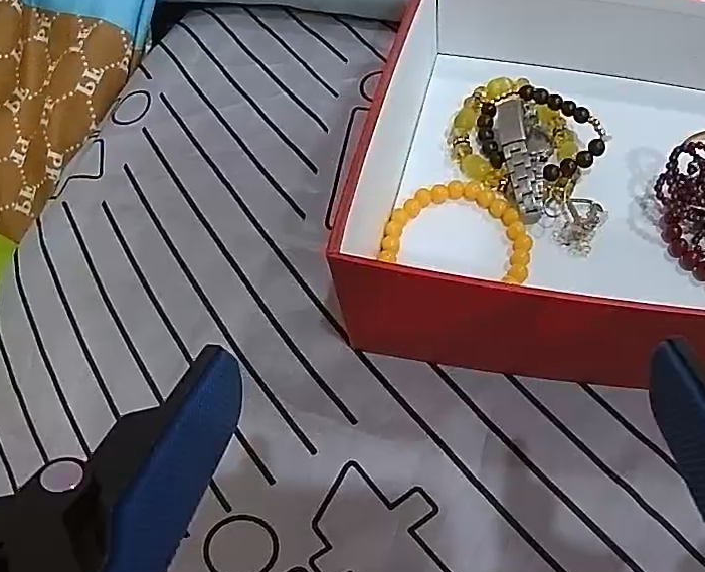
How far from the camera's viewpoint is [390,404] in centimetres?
22.7

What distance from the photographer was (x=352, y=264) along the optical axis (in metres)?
0.183

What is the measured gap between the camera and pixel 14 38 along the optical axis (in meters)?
0.320

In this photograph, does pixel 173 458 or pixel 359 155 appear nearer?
pixel 173 458

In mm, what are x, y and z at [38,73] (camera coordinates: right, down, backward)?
(-205, -124, -343)

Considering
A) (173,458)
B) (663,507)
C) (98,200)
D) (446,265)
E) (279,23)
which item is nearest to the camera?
(173,458)

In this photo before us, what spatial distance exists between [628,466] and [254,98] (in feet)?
0.828

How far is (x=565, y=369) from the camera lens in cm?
21.2

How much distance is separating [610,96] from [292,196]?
0.173 meters

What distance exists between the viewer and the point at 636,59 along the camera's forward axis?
0.942ft

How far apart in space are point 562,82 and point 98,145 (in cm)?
25.4

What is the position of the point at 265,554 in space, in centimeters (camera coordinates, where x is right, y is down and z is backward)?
(-3.3, 9.5, -20.3)

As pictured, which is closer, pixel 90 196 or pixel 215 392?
pixel 215 392

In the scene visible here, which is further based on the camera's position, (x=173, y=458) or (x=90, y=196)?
(x=90, y=196)

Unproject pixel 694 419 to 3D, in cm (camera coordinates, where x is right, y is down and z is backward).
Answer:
(5.2, 2.3, -8.5)

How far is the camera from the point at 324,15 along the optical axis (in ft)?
1.133

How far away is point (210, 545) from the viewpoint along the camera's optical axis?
0.674ft

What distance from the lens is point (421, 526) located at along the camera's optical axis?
0.203 m

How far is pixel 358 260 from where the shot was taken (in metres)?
0.181

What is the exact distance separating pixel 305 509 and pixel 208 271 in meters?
0.109

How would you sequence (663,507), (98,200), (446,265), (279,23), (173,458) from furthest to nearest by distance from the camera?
(279,23), (98,200), (446,265), (663,507), (173,458)

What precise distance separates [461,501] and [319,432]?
0.185ft

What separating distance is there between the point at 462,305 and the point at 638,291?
3.86 inches
